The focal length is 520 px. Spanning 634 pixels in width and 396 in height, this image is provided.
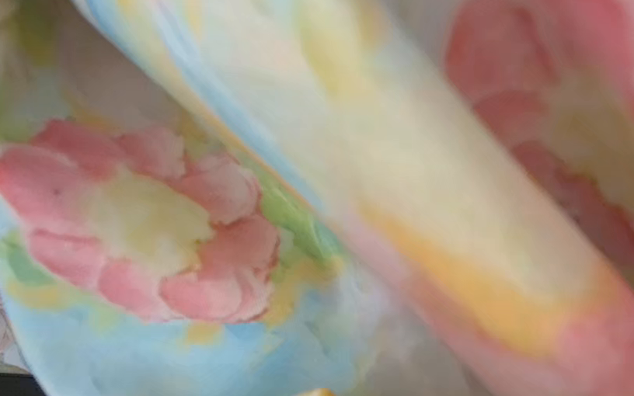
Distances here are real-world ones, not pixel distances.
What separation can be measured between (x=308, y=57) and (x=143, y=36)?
4.0 centimetres

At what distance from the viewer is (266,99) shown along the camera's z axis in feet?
0.248

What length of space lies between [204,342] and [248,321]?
1.1 cm

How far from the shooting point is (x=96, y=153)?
0.130 m

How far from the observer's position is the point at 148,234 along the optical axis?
12.8 centimetres

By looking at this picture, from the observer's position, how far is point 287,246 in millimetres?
129

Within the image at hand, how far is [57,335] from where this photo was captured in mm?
132

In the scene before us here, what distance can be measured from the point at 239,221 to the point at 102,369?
0.043 meters

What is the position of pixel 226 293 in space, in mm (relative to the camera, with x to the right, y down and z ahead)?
(-19, 21, 127)

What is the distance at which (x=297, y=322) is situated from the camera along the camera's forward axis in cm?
12.4

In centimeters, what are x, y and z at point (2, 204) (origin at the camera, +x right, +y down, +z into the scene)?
(-5.9, 0.2, 12.3)

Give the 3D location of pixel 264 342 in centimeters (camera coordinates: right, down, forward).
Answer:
(-1.1, 3.2, 12.5)

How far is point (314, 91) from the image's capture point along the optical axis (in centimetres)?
6.8

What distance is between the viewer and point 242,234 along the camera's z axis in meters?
0.130

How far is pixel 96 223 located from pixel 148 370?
3.3 centimetres

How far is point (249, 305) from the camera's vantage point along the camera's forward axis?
0.415 ft
